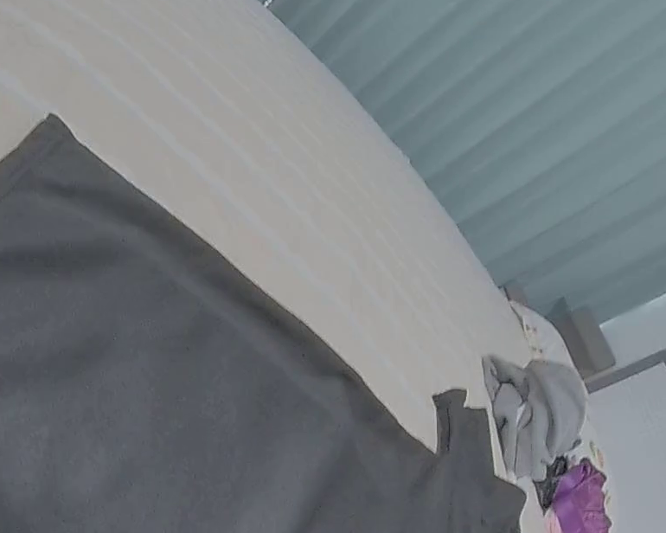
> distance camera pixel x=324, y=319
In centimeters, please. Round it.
34 centimeters
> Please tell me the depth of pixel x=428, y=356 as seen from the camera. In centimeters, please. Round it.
51 centimeters
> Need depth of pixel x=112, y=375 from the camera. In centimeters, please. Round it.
16 centimeters
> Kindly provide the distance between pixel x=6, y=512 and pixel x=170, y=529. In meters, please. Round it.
0.06 meters
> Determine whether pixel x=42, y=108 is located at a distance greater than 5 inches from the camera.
yes
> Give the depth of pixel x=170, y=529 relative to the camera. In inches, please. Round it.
5 inches
